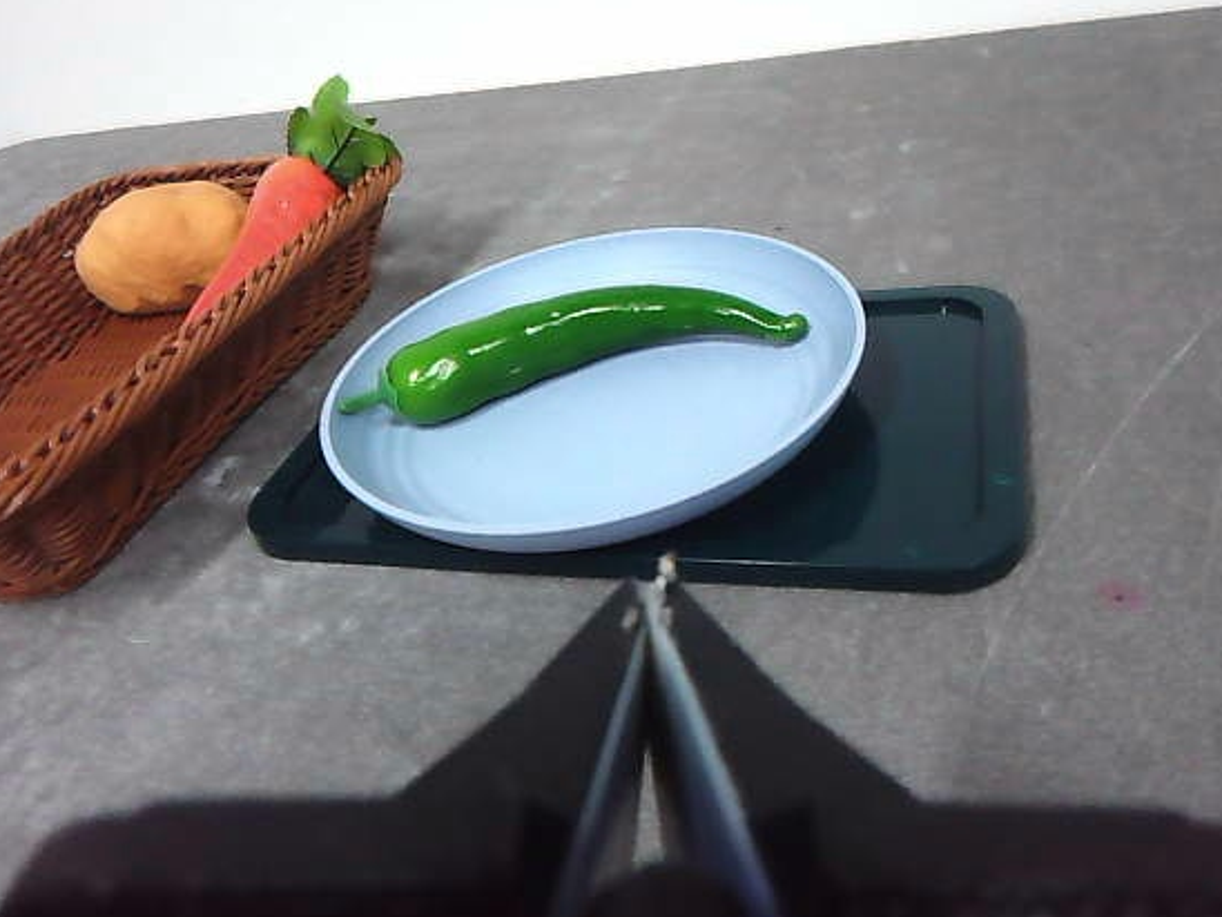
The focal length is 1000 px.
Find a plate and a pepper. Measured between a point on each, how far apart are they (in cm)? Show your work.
Plate: pixel (654, 462), depth ≈ 34.8 cm
Pepper: pixel (585, 340), depth ≈ 39.6 cm
Offset across the image ≈ 5.3 cm
Depth offset = 39.6 - 34.8 = 4.8 cm
Distance = √(offset across the image² + depth offset²) = √(5.3² + 4.8²) = 7.2 cm
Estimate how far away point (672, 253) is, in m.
0.436
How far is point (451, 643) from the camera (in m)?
0.302
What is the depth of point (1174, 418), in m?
0.325
